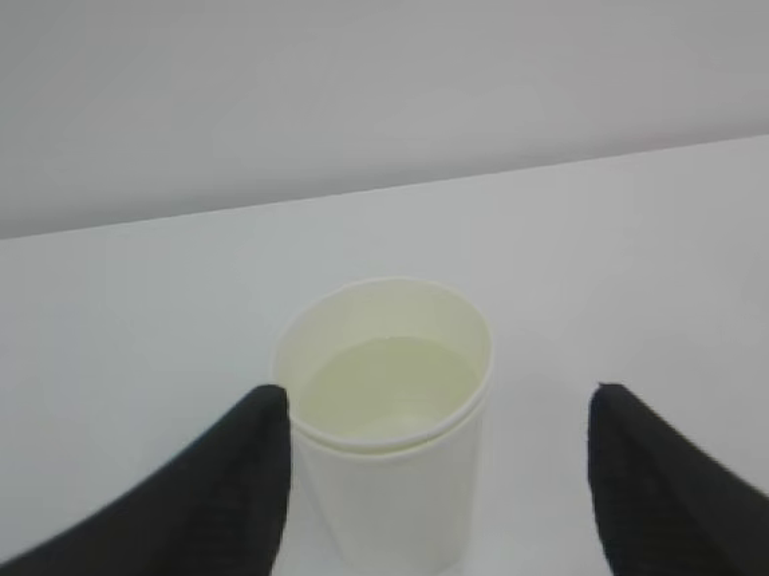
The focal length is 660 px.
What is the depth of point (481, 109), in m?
0.47
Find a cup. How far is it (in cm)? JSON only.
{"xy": [382, 365], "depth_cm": 23.7}
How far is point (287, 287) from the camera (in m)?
0.38
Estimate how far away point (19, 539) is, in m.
0.26
